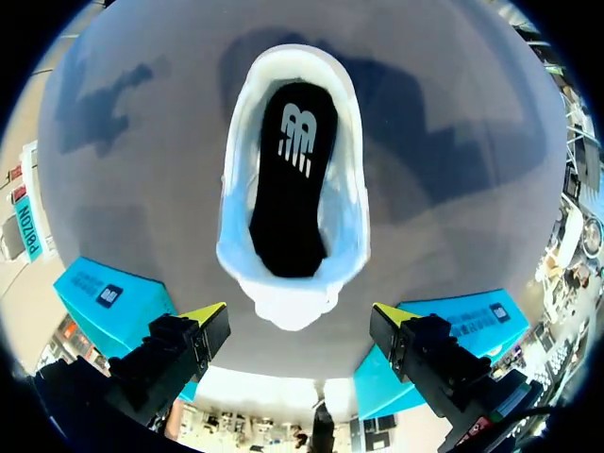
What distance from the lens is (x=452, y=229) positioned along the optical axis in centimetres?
22.6

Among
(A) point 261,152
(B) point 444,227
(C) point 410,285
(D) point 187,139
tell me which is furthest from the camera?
(C) point 410,285

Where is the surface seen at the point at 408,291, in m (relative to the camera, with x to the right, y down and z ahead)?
(0.172, 0.096, 0.277)

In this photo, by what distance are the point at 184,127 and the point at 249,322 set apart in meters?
0.313

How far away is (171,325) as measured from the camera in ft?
0.209

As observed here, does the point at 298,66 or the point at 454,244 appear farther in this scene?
the point at 454,244

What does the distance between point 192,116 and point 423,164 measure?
0.268 meters

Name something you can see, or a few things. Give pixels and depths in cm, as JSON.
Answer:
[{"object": "shoe", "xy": [293, 178], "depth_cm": 16.4}]

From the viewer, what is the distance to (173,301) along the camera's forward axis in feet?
1.007

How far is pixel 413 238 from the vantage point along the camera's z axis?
0.233 m

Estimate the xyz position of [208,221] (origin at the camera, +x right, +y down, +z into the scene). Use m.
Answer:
(-0.115, -0.012, 0.230)

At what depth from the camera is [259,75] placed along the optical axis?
76mm

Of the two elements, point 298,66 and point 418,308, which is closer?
point 298,66

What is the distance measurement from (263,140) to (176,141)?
124 millimetres

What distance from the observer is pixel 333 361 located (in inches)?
15.06

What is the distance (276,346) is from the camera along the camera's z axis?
0.353m

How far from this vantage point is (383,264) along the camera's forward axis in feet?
0.830

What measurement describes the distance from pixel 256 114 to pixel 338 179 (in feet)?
0.247
